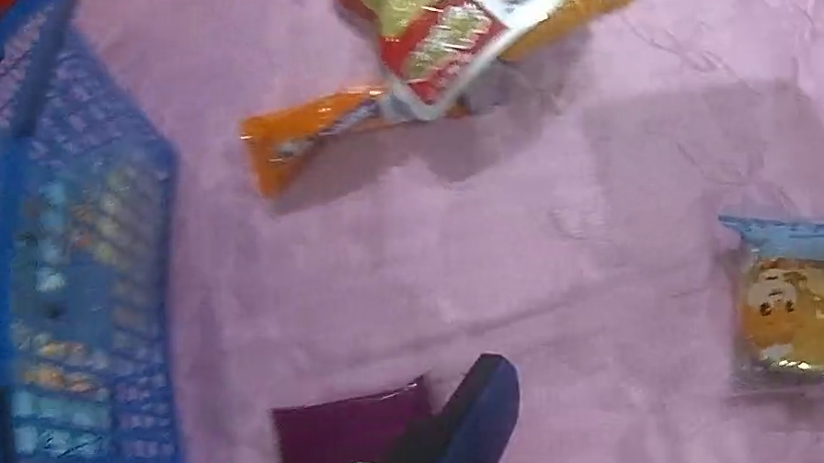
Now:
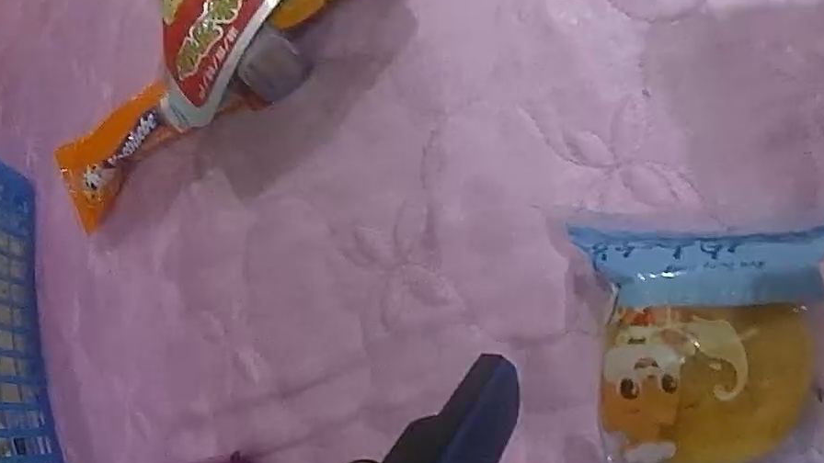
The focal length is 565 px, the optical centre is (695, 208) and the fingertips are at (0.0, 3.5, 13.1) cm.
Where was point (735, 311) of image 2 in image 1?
out of view
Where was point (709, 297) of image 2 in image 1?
[816, 254]
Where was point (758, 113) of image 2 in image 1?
out of view
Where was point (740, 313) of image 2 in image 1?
out of view
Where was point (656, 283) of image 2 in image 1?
[784, 243]
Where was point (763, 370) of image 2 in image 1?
out of view
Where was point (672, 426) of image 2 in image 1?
[791, 333]
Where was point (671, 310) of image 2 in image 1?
[793, 261]
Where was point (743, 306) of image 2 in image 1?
out of view
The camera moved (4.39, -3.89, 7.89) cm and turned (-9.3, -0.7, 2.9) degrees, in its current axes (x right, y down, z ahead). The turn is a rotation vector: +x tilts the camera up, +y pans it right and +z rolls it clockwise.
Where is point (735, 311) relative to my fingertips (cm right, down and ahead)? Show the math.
Match in image 1: out of view, so can't triangulate
Estimated depth ≈ 12.9 cm
Right of the camera = (x - centre x) · depth / focal length = (735 - 695) · 12.9 / 565 = 0.9 cm
Down from the camera = (y - centre y) · depth / focal length = (311 - 208) · 12.9 / 565 = 2.4 cm
Offset = (right, down, depth) - fingertips = (0.9, 2.4, 12.9) - (0.0, 3.5, 13.1) = (0.9, -1.1, -0.2) cm
Between the fingers? maybe
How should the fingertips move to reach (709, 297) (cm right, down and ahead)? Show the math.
Match in image 1: (816, 254)
Lens distortion: small
Without the rotation = (816, 254) rotated by (9.3, 0.7, -2.9) degrees = (823, 156)
Shift in y = 156 - 297 = -141 px
Pixels from centre = 156 - 208 = -52 px
Depth = (focal length · move down - pixels from centre · move ahead) / shift = (565 · (-3.89) - (-52) · 7.89) / (-141) = (-2197.85 - (-410.28)) / (-141) = -1787.57 / (-141) = 12.7 cm
Right of the camera = (x - centre x) · depth / focal length = (709 - 695) · 12.7 / 565 = 0.3 cm
Down from the camera = (y - centre y) · depth / focal length = (297 - 208) · 12.7 / 565 = 2.0 cm
Offset = (right, down, depth) - fingertips = (0.3, 2.0, 12.7) - (0.0, 3.5, 13.1) = (0.3, -1.5, -0.4) cm
Between the fingers? maybe
